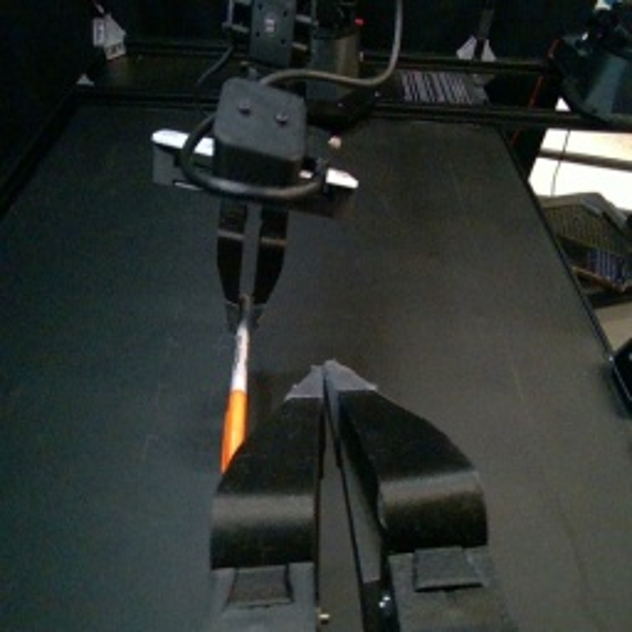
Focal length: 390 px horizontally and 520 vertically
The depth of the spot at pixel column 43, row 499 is 31.3 centimetres.
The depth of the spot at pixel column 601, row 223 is 87.8 centimetres.
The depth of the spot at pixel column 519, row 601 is 29.2 centimetres.
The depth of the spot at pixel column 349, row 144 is 62.6 centimetres.
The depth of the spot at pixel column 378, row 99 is 69.7 centimetres.
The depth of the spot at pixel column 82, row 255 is 45.8 centimetres.
